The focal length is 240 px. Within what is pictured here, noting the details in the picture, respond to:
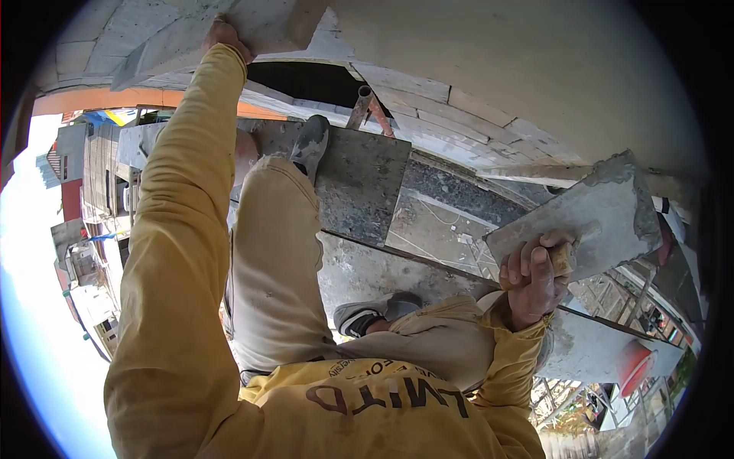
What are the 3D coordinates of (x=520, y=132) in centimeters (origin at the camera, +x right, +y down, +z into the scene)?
(53.0, -35.2, 56.6)

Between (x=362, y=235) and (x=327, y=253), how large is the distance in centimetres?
12.4

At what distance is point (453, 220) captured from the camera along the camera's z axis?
4.985 m

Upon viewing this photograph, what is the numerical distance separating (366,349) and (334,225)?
14.85 inches

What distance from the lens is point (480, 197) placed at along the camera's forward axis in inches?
81.99

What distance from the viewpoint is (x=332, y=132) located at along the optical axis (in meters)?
0.620

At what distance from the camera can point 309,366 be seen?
326 millimetres

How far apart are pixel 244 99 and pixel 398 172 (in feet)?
6.344

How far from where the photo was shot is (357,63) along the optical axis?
1.779 feet

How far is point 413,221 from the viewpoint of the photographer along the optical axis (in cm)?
536.6

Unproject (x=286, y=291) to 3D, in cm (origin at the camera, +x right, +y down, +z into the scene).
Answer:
(-8.1, 5.8, 25.6)

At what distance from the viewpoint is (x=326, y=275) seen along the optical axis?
740 mm

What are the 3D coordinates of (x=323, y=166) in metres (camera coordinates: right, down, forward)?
(-0.099, -0.217, 0.659)

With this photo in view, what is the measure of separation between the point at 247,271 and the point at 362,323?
15.67 inches

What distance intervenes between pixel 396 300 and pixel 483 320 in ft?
1.317

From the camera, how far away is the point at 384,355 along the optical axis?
38.3 cm

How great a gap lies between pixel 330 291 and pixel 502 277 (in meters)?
0.582

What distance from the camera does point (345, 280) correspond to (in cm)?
72.6
